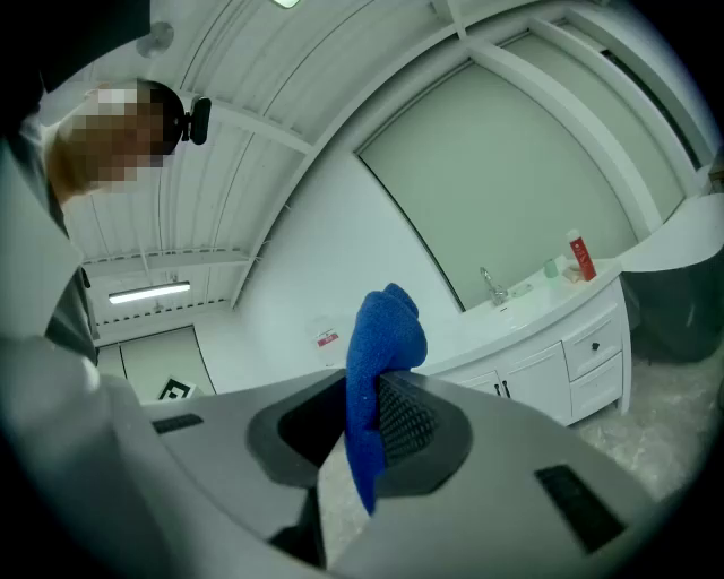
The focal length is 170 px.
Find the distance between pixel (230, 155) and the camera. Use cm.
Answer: 115.7cm.
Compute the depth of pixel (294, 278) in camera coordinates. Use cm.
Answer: 207.6cm.
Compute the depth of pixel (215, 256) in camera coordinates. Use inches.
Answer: 81.6in.
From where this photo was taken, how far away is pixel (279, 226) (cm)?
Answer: 213.8cm.
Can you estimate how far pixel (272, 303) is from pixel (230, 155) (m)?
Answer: 2.079m.
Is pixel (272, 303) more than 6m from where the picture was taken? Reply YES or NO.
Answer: NO.
